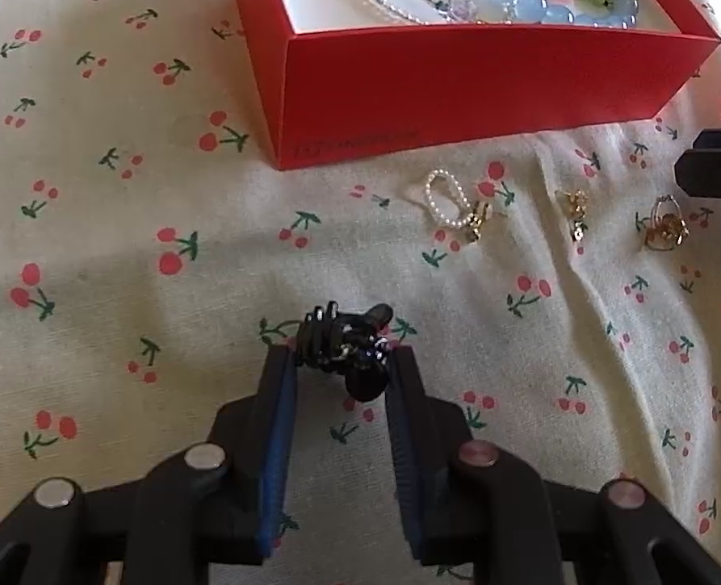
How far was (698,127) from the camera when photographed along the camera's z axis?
7.62 inches

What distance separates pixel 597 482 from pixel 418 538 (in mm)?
95

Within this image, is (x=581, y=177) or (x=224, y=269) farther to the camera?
(x=581, y=177)

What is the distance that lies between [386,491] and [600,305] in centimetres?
9.5

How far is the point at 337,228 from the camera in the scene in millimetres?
148

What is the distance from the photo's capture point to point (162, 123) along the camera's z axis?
0.14 meters

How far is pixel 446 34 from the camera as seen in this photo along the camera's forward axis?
11.1 cm

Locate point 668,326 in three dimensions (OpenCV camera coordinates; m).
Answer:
(0.116, 0.016, 0.162)

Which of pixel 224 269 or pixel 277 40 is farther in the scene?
pixel 224 269

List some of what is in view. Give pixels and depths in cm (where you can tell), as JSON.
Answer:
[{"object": "pearl ring", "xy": [443, 194]}, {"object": "red box", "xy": [480, 85], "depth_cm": 13.6}, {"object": "gold ring", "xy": [666, 227]}, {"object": "gold earring", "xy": [572, 209], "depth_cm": 17.0}]

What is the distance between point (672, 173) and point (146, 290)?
8.43 inches

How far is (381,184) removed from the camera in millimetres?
157

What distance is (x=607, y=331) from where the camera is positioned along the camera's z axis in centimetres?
15.5

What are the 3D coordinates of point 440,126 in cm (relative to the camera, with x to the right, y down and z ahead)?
(2.6, -5.3, 15.3)

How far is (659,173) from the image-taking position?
0.606 feet

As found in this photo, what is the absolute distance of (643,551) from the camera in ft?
0.18

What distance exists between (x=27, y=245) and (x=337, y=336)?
3.82 inches

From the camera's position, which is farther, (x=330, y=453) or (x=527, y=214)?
(x=527, y=214)
